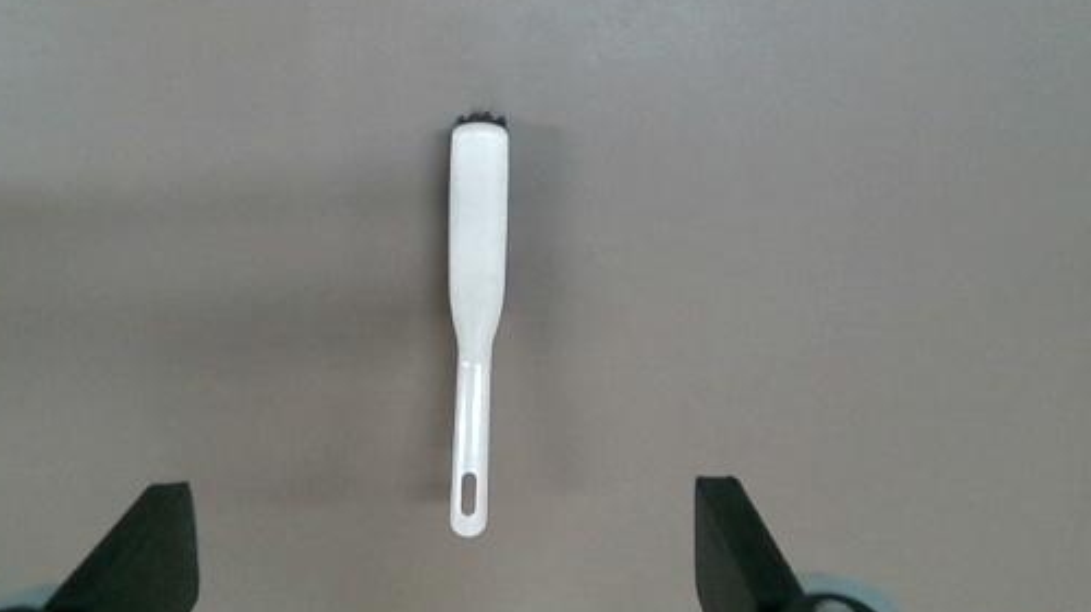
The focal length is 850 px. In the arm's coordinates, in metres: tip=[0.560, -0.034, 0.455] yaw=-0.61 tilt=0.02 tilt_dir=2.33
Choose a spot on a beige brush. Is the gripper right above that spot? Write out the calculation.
Beige brush: pixel (477, 272)
Where the gripper would land: (492, 206)
Gap right in the image ≈ -0.011 m
Gap up in the image ≈ -0.044 m
Image right, in the arm's axes = (cos(yaw), sin(yaw)) = (cos(-0.61), sin(-0.61)) = (0.820, -0.573)
Image up, in the arm's axes = (-sin(yaw), cos(yaw)) = (0.573, 0.820)
Move = gap right · image right + gap up · image up = -0.011 · (0.820, -0.573) + (-0.044) · (0.573, 0.820) = (-0.034, -0.030) m
Goal = tip + move = (0.560, -0.034) + (-0.034, -0.030) = (0.526, -0.064) m
Distance to move = √((-0.034)² + (-0.030)²) = 0.045 m
Lined up (within 0.02 m)? 0.045 ≥ 0.02, so no
